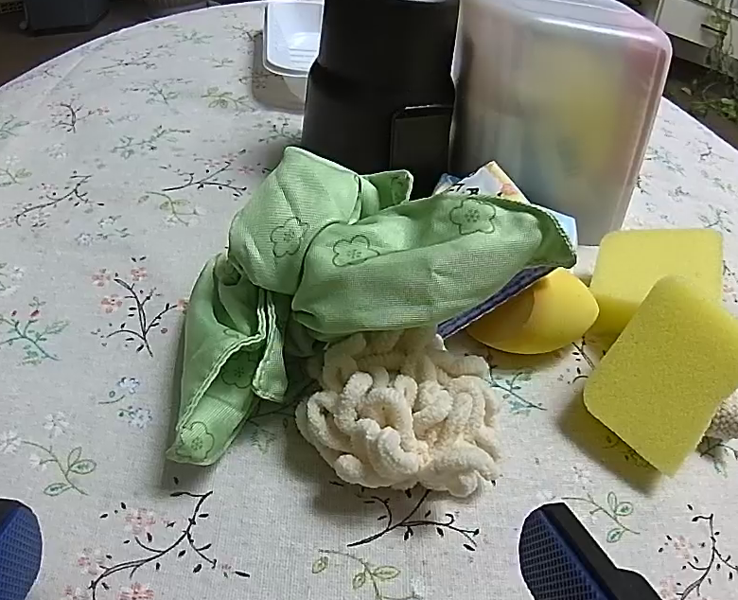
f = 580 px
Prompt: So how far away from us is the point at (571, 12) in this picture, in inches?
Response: The camera is 9.7 inches from the point at (571, 12).

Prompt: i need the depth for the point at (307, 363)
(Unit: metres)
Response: Maybe 0.198 metres.

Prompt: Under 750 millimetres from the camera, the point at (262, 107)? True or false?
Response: true

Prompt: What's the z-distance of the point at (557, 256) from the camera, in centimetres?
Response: Approximately 17.4 centimetres.

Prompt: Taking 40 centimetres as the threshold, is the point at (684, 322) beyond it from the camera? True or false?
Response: false

